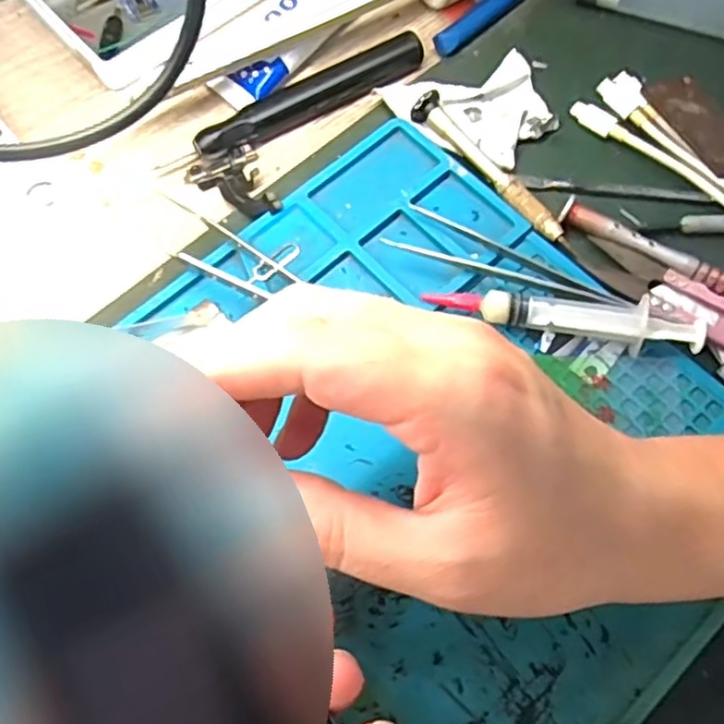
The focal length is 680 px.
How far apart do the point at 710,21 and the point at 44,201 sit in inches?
13.68

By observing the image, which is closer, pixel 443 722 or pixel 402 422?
pixel 402 422

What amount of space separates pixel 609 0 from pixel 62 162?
29.0 centimetres

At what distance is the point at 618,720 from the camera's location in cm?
23.4

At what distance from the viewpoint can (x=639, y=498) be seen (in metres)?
0.180

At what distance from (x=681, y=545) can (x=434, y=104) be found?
0.762ft

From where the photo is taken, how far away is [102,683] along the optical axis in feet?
0.576

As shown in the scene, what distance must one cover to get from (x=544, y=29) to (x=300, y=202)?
168 mm

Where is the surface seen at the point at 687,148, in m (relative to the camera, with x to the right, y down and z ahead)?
(0.152, -0.100, 0.318)

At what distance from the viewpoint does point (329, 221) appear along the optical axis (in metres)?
0.311

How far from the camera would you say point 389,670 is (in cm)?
24.2

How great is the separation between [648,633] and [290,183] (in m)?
0.242

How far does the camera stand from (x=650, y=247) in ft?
0.981

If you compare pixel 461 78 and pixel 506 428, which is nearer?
pixel 506 428

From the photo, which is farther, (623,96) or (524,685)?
(623,96)

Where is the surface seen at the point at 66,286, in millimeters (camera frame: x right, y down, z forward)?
(-136, -35, 312)

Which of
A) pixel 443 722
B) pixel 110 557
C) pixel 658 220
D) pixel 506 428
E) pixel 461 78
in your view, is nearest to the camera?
pixel 506 428

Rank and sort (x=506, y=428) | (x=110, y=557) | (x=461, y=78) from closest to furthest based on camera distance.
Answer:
(x=506, y=428) < (x=110, y=557) < (x=461, y=78)

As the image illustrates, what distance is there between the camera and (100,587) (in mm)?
185

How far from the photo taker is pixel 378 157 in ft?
1.070

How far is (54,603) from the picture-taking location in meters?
0.180

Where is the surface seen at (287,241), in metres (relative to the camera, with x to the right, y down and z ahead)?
(-0.034, -0.055, 0.307)
